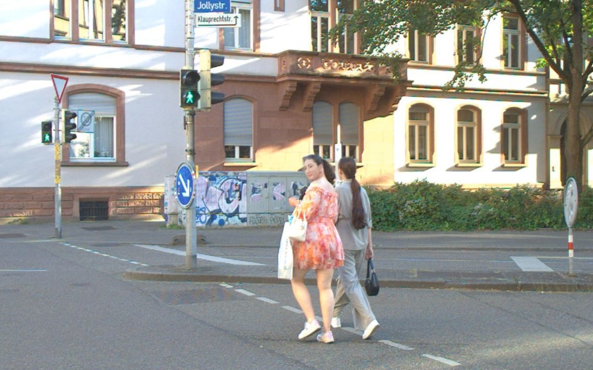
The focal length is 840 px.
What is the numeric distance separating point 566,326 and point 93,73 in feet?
70.5

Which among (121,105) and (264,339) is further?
(121,105)

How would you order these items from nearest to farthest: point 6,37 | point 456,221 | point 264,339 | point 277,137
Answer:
point 264,339 → point 456,221 → point 6,37 → point 277,137

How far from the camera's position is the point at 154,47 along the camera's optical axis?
28.4 m

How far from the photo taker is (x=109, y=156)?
28444 mm

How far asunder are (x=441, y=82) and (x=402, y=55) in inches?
82.9

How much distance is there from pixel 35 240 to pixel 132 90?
805 centimetres

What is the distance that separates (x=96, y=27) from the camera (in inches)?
1303

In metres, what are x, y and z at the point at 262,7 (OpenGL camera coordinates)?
(-1.22, 6.14, -30.18)

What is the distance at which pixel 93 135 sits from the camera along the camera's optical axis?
91.4ft

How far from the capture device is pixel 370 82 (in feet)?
102

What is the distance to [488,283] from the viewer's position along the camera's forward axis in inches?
451

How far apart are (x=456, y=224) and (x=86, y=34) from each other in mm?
16740

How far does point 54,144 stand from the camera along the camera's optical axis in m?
21.9

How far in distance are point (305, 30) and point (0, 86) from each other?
11.1m

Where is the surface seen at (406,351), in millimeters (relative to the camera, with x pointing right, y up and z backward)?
(984, -1414, -7503)

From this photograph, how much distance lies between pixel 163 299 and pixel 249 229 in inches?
537

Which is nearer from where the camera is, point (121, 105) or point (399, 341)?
point (399, 341)

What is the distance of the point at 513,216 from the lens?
23.5 m

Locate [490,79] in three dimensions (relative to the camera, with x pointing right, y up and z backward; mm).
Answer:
(8135, 4203, -35123)

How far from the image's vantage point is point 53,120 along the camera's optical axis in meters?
26.9

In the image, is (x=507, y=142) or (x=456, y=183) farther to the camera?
(x=507, y=142)

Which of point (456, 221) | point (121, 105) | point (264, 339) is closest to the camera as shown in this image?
point (264, 339)
